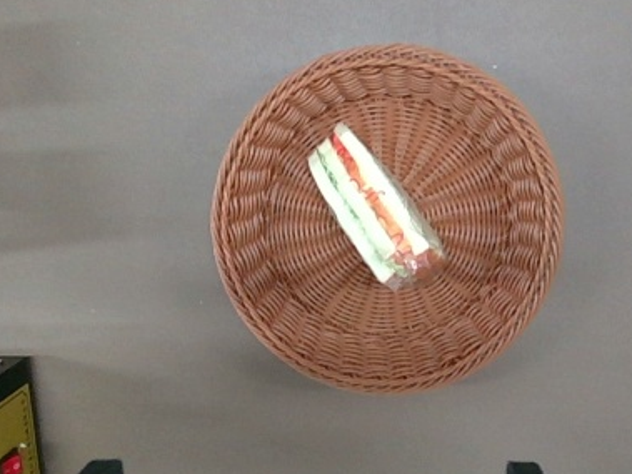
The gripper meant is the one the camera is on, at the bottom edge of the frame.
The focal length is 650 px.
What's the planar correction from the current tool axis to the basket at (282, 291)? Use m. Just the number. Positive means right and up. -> [-0.063, -0.043]
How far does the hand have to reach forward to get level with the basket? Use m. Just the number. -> 0.427
